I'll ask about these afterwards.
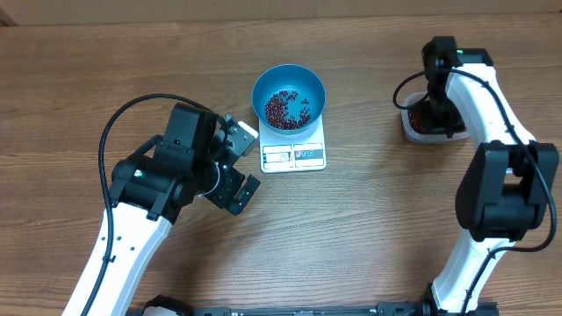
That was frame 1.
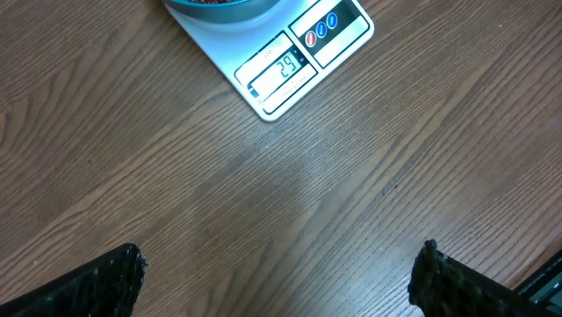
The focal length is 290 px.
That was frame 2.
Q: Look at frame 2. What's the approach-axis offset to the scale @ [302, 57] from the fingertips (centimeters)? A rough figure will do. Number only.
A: 23
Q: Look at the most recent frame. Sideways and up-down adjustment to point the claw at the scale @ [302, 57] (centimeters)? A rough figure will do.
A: right: 2; up: 4
